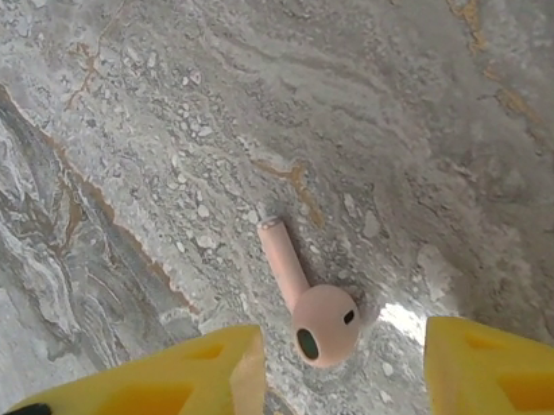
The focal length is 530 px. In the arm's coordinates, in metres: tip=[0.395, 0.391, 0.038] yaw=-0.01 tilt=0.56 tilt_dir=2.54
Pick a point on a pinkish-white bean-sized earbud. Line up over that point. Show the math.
Pinkish-white bean-sized earbud: pixel (325, 313)
Spot straight below the gripper: (382, 303)
Offset right in the image ≈ -0.007 m
Offset up in the image ≈ 0.001 m
Image right, in the arm's axes = (cos(yaw), sin(yaw)) = (cos(-0.01), sin(-0.01)) = (1.000, -0.010)
Image up, in the arm's axes = (-sin(yaw), cos(yaw)) = (0.010, 1.000)
Move = offset right × image right + offset up × image up = -0.007 × (1.000, -0.010) + 0.001 × (0.010, 1.000) = (-0.007, 0.001) m
Goal = tip + move = (0.395, 0.391) + (-0.007, 0.001) = (0.388, 0.392) m
Length of the move = √((-0.007)² + 0.001²) = 0.007 m
Lined up before the move (within 0.02 m)? 0.007 < 0.02, so yes
